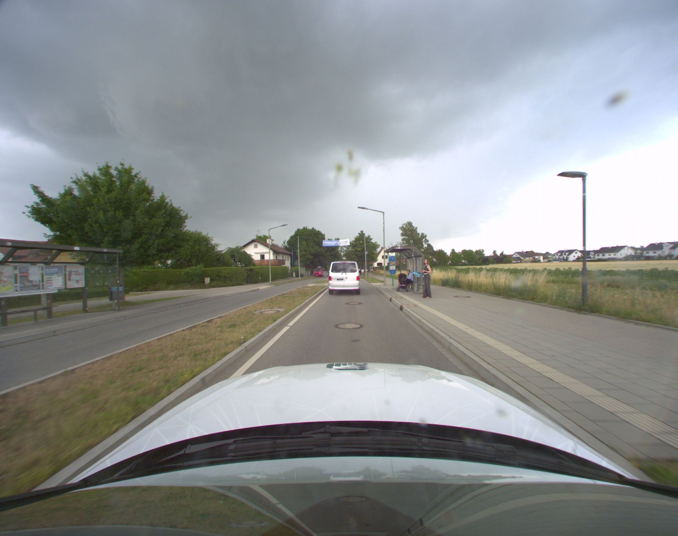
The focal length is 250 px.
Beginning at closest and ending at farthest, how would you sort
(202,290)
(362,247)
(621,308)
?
(621,308), (202,290), (362,247)

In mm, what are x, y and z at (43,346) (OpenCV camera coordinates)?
(-6963, 1821, 5889)

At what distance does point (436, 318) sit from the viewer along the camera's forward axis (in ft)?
22.0

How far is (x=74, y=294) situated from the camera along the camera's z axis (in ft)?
54.1

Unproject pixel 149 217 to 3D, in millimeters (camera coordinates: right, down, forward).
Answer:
(-9608, -2381, 12538)

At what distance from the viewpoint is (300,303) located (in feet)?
34.4

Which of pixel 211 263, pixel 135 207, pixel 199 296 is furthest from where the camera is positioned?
pixel 211 263

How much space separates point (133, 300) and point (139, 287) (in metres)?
12.9

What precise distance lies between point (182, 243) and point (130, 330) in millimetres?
7816

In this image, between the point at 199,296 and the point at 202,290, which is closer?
the point at 199,296

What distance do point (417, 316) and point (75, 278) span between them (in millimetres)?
13344

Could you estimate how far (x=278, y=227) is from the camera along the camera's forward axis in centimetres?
2836

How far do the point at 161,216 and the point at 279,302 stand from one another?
24.9 feet

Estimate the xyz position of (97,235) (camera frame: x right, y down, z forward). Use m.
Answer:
(-10.85, -1.37, 11.18)

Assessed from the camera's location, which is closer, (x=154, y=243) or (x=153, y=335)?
(x=153, y=335)

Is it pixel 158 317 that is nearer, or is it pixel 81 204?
pixel 158 317

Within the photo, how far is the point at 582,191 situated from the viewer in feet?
25.0

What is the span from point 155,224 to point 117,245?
2061 millimetres

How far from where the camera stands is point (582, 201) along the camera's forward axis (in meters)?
7.68

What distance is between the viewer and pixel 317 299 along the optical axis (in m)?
12.8

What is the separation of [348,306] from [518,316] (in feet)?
18.5

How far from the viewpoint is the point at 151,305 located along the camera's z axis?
12436 millimetres

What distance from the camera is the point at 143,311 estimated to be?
10.1 meters
